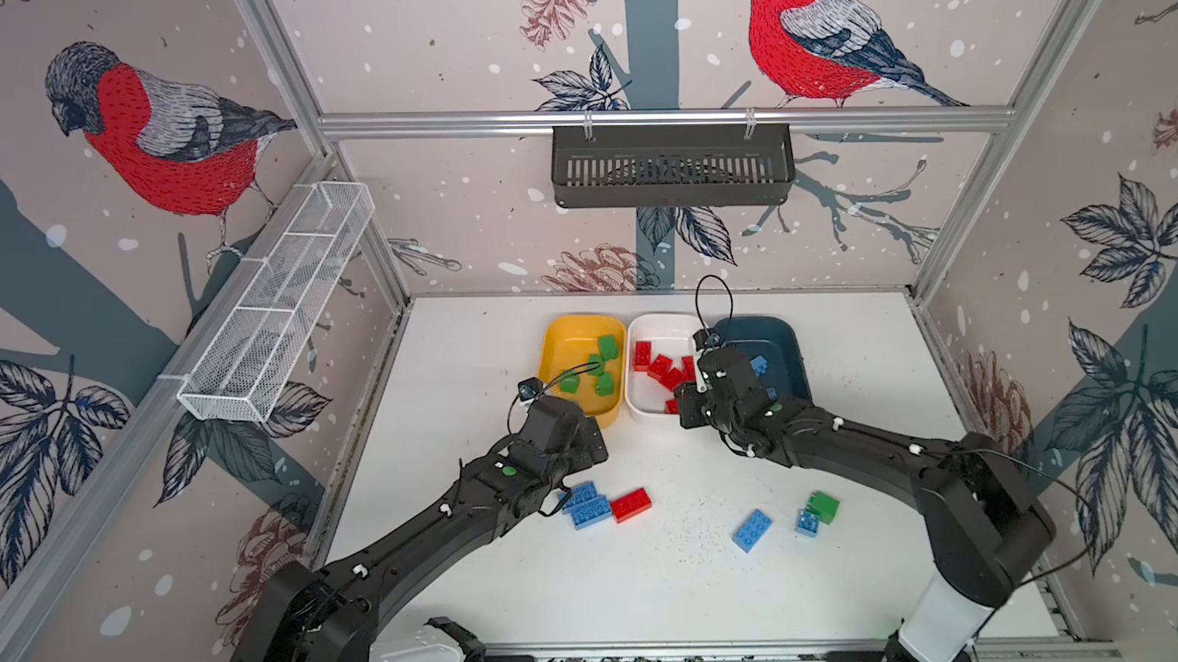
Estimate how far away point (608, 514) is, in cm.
89.0
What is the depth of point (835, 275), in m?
1.246
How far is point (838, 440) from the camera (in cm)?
59.1
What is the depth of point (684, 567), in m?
0.853
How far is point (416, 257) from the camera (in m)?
1.198
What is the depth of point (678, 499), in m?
0.923
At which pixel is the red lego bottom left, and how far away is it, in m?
(636, 502), 0.908 m
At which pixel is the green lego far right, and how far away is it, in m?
(826, 507), 0.889 m
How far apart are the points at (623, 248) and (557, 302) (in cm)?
19.8
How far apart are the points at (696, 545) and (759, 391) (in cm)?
31.3
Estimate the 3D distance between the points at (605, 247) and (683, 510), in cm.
58.1
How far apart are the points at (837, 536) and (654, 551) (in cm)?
29.7
